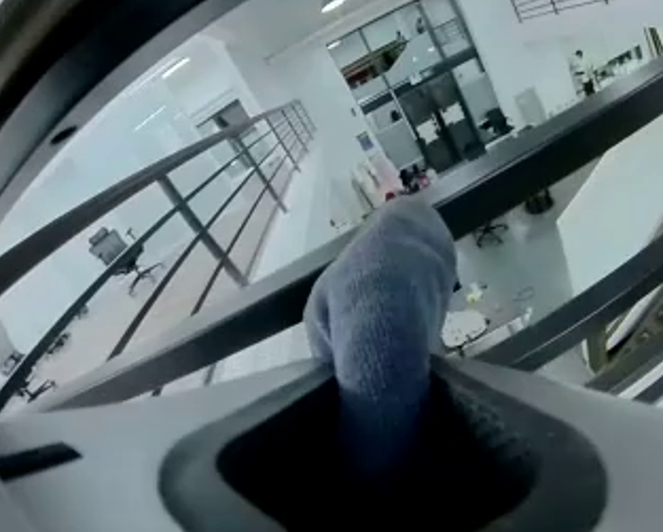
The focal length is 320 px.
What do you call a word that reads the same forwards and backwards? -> A palindrome
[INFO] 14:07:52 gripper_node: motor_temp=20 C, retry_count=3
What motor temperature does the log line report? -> The log line reports a motor temperature of 20 C.
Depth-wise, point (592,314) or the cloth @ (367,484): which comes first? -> The cloth @ (367,484)
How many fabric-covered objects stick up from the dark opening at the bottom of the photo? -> There is one fabric-covered object sticking up from the opening.
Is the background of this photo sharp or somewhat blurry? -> The background is somewhat blurry, with little fine detail.
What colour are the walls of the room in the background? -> The walls are white.
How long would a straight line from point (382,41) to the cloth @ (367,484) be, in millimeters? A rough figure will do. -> 8599 mm
